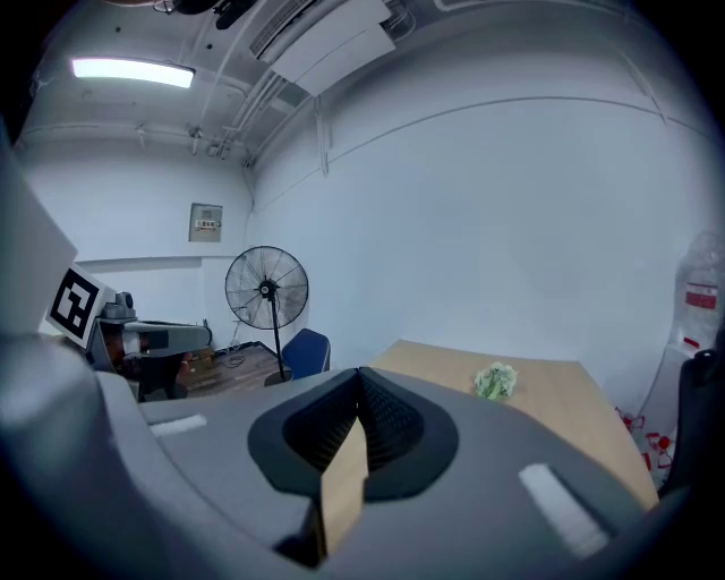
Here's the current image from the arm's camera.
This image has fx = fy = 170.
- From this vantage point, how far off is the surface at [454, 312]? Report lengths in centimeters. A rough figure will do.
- 83 cm
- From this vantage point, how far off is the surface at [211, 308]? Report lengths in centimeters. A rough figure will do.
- 214 cm
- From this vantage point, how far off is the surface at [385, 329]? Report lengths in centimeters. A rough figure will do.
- 110 cm
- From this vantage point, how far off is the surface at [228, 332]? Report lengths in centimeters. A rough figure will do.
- 234 cm
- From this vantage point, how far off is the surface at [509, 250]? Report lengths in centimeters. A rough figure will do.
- 65 cm
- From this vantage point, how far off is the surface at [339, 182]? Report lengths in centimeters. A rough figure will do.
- 128 cm
